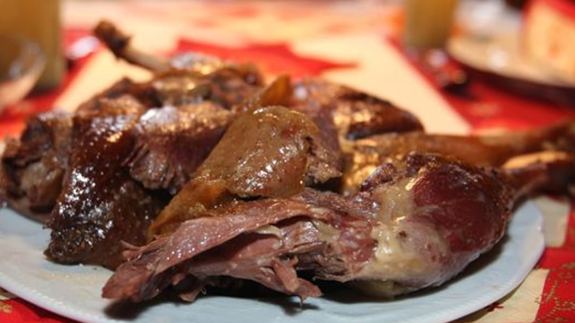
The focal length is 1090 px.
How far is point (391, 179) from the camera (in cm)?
46.3
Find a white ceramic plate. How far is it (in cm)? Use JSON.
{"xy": [209, 313], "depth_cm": 43.1}
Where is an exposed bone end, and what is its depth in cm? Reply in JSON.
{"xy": [127, 47], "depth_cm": 63.6}
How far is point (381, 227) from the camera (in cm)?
43.9
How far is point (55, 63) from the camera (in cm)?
81.6
